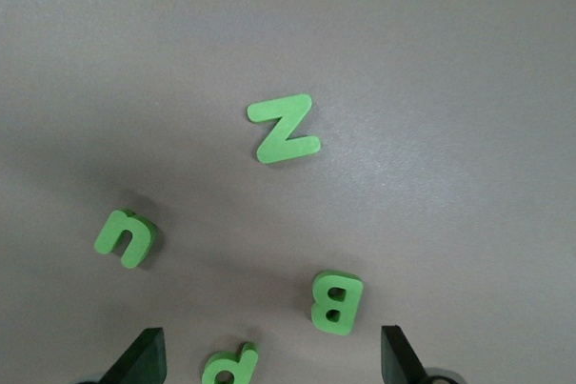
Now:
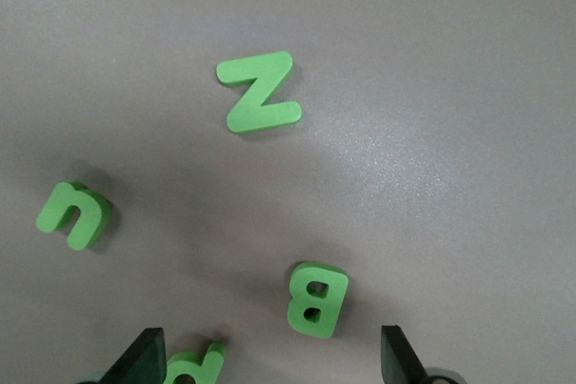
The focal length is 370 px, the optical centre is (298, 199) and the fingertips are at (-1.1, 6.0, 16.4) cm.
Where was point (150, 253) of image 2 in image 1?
[191, 269]
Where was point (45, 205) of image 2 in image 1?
[101, 230]
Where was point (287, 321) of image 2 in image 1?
[311, 322]
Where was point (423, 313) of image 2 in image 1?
[426, 312]
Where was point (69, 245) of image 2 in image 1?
[123, 264]
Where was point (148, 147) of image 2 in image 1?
[188, 177]
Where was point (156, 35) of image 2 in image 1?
[193, 81]
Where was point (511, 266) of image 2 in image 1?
[500, 267]
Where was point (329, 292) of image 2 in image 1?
[346, 296]
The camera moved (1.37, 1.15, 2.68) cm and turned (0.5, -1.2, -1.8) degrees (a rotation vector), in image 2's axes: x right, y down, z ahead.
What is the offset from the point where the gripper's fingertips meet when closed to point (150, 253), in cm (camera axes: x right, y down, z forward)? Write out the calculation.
Match in image 1: (191, 269)
Lens distortion: small
With the camera's turn undone = (191, 269) rotated by (-0.5, 1.2, 1.8) degrees = (197, 269)
Disparity in x = 197 - 150 = 47 px
Pixels from centre = 197 - 298 = -101 px
Depth = (focal length * move right - pixels from centre * move ahead) / disparity = (370 * 1.37 - (-101) * 2.68) / 47 = (506.9 - (-270.68)) / 47 = 777.58 / 47 = 16.5 cm
Right of the camera = (x - centre x) * depth / focal length = (150 - 298) * 16.5 / 370 = -6.6 cm
Down from the camera = (y - centre y) * depth / focal length = (253 - 199) * 16.5 / 370 = 2.4 cm
From the fingertips = (right, down, depth) - fingertips = (-6.6, 2.4, 16.5) - (-1.1, 6.0, 16.4) = (-5.5, -3.6, 0.1) cm
Would the fingertips close on that exact spot? no
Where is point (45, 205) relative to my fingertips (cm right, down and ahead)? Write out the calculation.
Match in image 1: (101, 230)
Lens distortion: small
With the camera's turn undone = (101, 230) rotated by (-0.5, 1.2, 1.8) degrees = (110, 227)
Disparity in x = 110 - 45 = 65 px
Pixels from centre = 110 - 298 = -188 px
Depth = (focal length * move right - pixels from centre * move ahead) / disparity = (370 * 1.37 - (-188) * 2.68) / 65 = (506.9 - (-503.84)) / 65 = 1010.74 / 65 = 15.5 cm
Right of the camera = (x - centre x) * depth / focal length = (45 - 298) * 15.5 / 370 = -10.6 cm
Down from the camera = (y - centre y) * depth / focal length = (205 - 199) * 15.5 / 370 = 0.3 cm
From the fingertips = (right, down, depth) - fingertips = (-10.6, 0.3, 15.5) - (-1.1, 6.0, 16.4) = (-9.5, -5.7, -0.9) cm
Would the fingertips close on that exact spot? no
